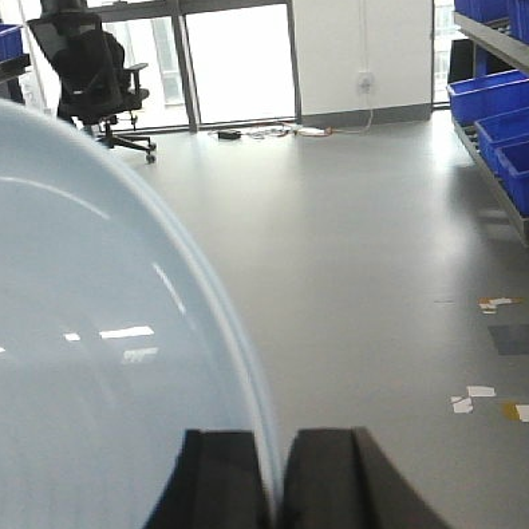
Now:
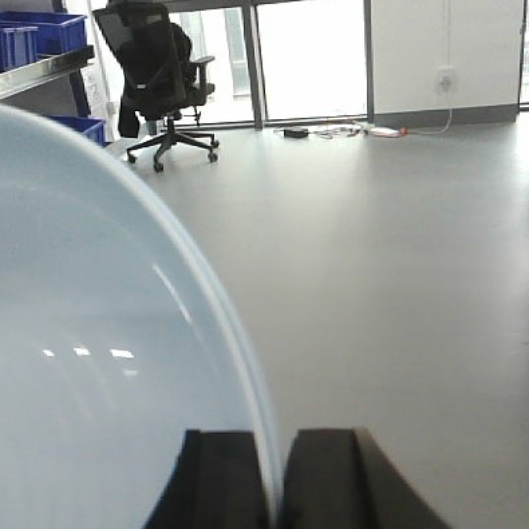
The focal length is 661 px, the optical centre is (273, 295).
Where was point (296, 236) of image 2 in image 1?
[235, 225]
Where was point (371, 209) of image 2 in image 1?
[302, 199]
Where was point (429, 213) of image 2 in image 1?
[353, 200]
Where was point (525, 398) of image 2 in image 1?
[436, 343]
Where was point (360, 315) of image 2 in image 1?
[296, 287]
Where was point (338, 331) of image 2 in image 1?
[276, 301]
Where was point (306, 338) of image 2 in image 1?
[248, 308]
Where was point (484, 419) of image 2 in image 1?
[402, 362]
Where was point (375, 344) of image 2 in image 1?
[309, 310]
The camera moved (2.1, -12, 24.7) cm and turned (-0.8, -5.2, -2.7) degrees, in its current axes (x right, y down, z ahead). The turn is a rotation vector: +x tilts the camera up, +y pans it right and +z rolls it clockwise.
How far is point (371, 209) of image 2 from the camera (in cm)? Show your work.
Same point in image 1: (302, 199)
Lens distortion: small
With the camera's turn undone = (302, 199) rotated by (0.8, 5.2, 2.7) degrees = (367, 192)
Disparity in y = 192 − 209 = -17 px
Pixels from centre = 192 − 295 = -103 px
Depth = (focal length × move down − pixels from centre × move ahead) / disparity = (661 × (-12) − (-103) × 24.7) / (-17) = (-7932 − (-2544.1)) / (-17) = -5387.9 / (-17) = 316.9 cm
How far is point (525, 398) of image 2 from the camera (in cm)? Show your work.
Same point in image 1: (436, 343)
Lens distortion: small
With the camera's turn undone = (436, 343) rotated by (0.8, 5.2, 2.7) degrees = (499, 344)
Disparity in y = 344 − 398 = -54 px
Pixels from centre = 344 − 295 = 49 px
Depth = (focal length × move down − pixels from centre × move ahead) / disparity = (661 × (-12) − 49 × 24.7) / (-54) = (-7932 − 1210.3) / (-54) = -9142.3 / (-54) = 169.3 cm
